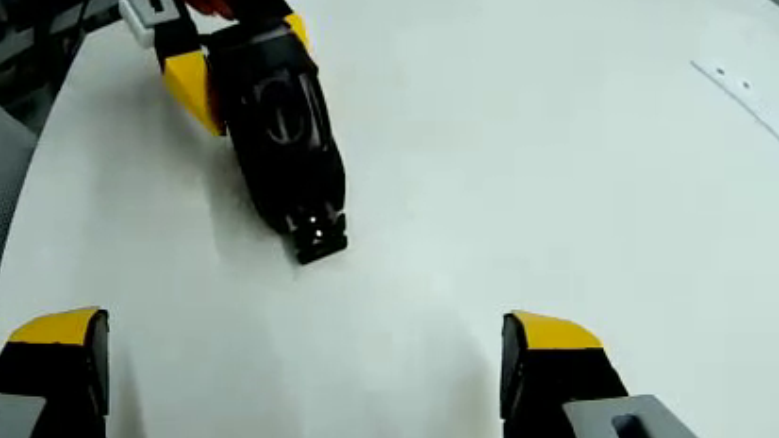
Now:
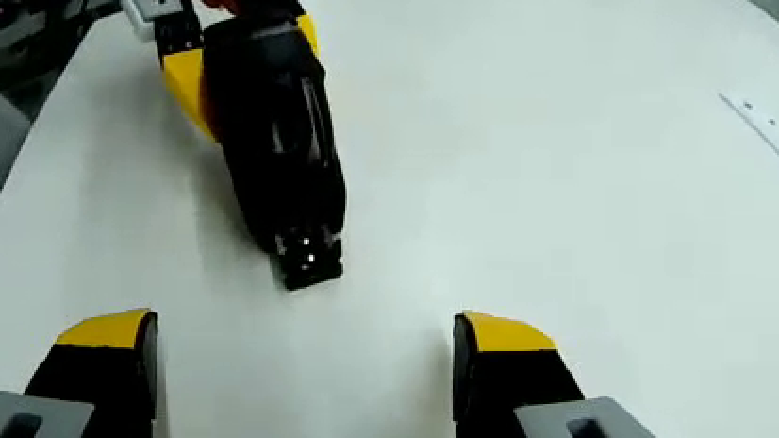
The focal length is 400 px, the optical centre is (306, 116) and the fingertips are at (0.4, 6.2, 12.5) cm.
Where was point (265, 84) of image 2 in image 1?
[264, 81]
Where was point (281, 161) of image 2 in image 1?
[286, 150]
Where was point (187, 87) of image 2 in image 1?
[191, 88]
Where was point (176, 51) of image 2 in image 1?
[176, 54]
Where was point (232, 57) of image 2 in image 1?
[234, 61]
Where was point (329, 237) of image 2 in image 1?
[333, 213]
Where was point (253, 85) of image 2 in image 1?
[255, 84]
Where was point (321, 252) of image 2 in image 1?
[327, 227]
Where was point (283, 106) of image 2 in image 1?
[284, 101]
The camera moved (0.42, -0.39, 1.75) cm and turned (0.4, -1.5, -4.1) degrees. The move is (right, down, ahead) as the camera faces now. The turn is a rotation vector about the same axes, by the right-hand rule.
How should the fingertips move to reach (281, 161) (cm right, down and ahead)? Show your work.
Match in image 1: (286, 150)
Lens distortion: small
Corrected for the turn = (286, 150) rotated by (-0.4, 1.5, 4.1) degrees = (294, 152)
Disparity in x = 294 - 281 = 13 px
Pixels from centre = 294 - 306 = -12 px
Depth = (focal length * move right - pixels from centre * move ahead) / disparity = (400 * 0.42 - (-12) * 1.75) / 13 = (168 - (-21)) / 13 = 189 / 13 = 14.5 cm
Right of the camera = (x - centre x) * depth / focal length = (281 - 306) * 14.5 / 400 = -0.9 cm
Down from the camera = (y - centre y) * depth / focal length = (161 - 116) * 14.5 / 400 = 1.6 cm
From the fingertips = (right, down, depth) - fingertips = (-0.9, 1.6, 14.5) - (0.4, 6.2, 12.5) = (-1.3, -4.6, 2.0) cm
Would the fingertips close on that exact spot? no
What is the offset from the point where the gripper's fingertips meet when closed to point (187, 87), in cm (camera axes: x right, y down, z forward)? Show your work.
Match in image 1: (191, 88)
Lens distortion: small
Corrected for the turn = (191, 88) rotated by (-0.4, 1.5, 4.1) degrees = (204, 83)
Disparity in x = 204 - 187 = 17 px
Pixels from centre = 204 - 306 = -102 px
Depth = (focal length * move right - pixels from centre * move ahead) / disparity = (400 * 0.42 - (-102) * 1.75) / 17 = (168 - (-178.5)) / 17 = 346.5 / 17 = 20.4 cm
Right of the camera ~ -6.3 cm
Down from the camera ~ -1.5 cm
From the fingertips = (right, down, depth) - fingertips = (-6.3, -1.5, 20.4) - (0.4, 6.2, 12.5) = (-6.7, -7.7, 7.9) cm
Would the fingertips close on that exact spot? no
